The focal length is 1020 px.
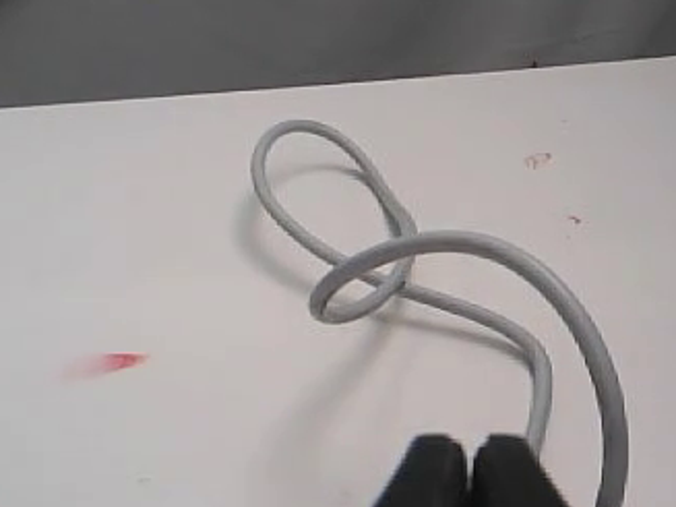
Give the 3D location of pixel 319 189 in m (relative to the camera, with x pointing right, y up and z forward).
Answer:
(-0.010, 0.035, 0.568)

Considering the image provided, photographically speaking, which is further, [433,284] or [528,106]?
[528,106]

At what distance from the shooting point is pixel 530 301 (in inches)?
17.87

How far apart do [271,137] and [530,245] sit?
15.4cm

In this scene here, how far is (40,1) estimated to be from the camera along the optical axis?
986 mm

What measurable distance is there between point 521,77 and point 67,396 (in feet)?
1.197

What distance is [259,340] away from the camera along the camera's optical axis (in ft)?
1.501

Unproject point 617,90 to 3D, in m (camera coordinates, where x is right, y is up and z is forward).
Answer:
(0.175, 0.103, 0.630)

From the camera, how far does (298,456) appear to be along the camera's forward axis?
39.2cm

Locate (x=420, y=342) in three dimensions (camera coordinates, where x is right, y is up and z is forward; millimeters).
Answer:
(36, -39, 440)

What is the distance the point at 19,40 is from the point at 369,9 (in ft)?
1.080

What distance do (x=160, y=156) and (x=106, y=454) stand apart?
25.7 cm

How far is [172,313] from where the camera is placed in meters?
0.485

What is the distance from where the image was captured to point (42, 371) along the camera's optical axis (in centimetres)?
45.9

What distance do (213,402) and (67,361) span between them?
3.04 inches

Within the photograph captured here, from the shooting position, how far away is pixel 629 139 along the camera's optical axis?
1.879 feet

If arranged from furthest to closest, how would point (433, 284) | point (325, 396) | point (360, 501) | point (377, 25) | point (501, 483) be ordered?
point (377, 25) > point (433, 284) > point (325, 396) > point (360, 501) > point (501, 483)

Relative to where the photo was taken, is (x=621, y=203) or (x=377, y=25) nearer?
(x=621, y=203)

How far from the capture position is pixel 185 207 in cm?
56.7

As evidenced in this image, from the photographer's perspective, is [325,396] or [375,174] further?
[375,174]

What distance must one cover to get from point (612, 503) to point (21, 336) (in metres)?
0.281

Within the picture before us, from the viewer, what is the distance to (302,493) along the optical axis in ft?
1.231

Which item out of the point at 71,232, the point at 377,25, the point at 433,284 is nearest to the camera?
the point at 433,284
